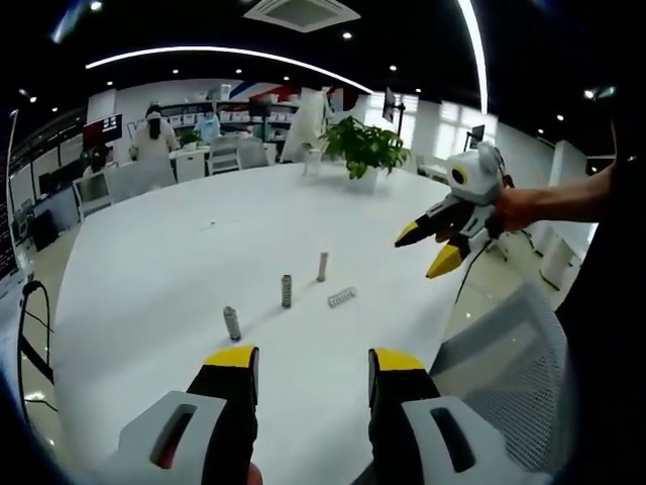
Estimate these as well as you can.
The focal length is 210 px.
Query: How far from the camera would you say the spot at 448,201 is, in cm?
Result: 27.3cm
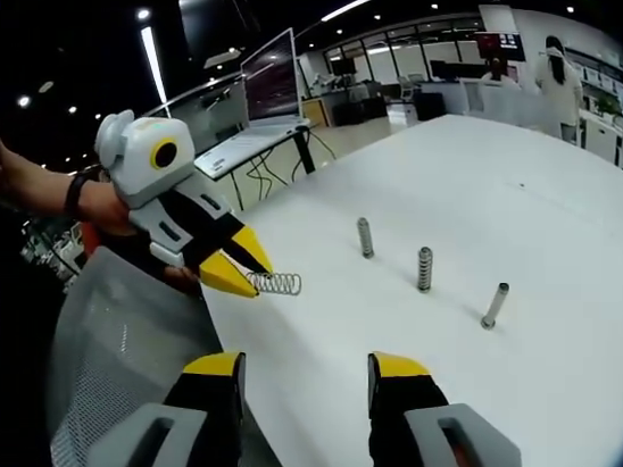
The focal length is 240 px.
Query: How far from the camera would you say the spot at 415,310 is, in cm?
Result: 23.3cm
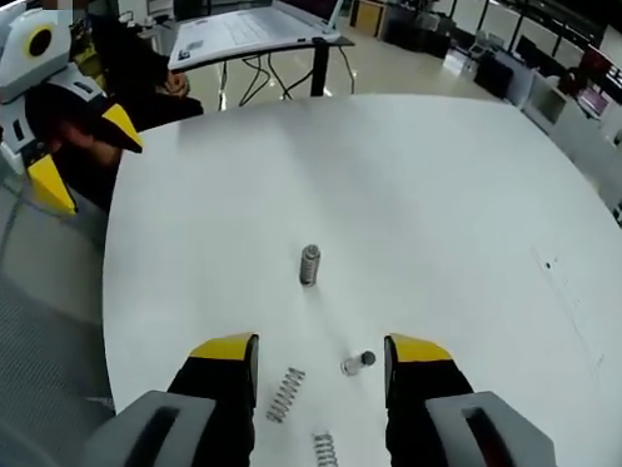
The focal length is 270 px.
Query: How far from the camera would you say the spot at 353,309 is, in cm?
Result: 24.6cm
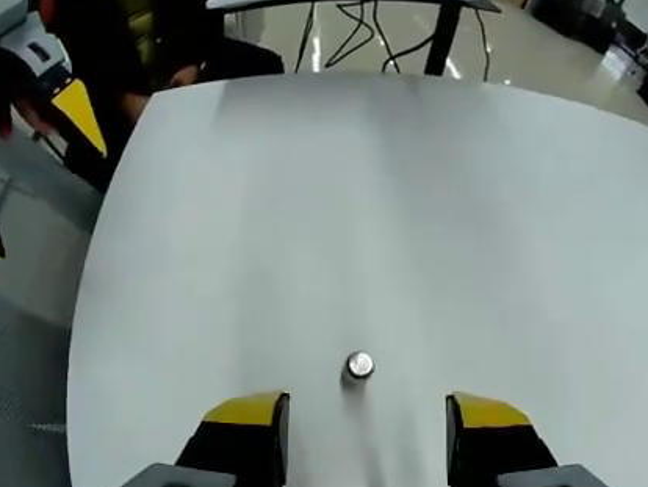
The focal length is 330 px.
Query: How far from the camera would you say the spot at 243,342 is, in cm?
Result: 21.4cm
